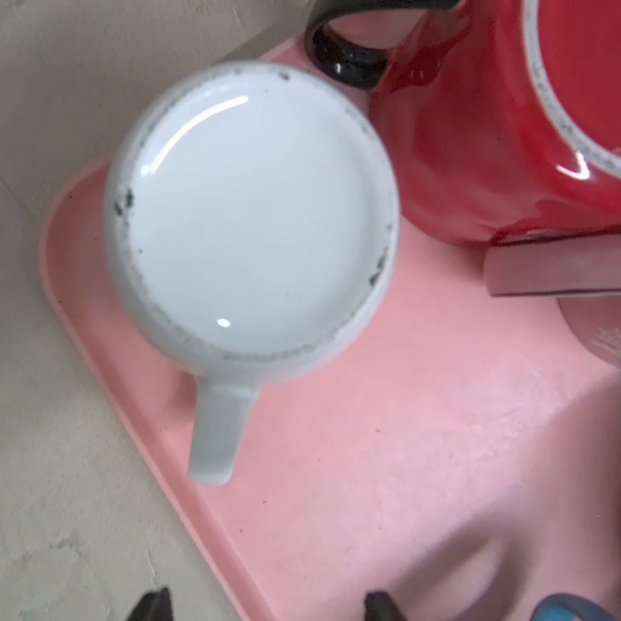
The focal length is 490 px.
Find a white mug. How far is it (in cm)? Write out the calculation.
Position in the image: (250, 212)
Edges: (128, 311), (399, 203)
Size in pixels = √((399 − 128)² + (311 − 203)²) = 292 px
Physical size ≈ 5.5 cm
Distance from the camera = focal length × physical size ÷ size in pixels = 490 × 5.5 ÷ 292 = 9.2 cm
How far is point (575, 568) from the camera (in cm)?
20.7
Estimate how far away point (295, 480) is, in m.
0.198
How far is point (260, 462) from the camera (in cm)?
19.6
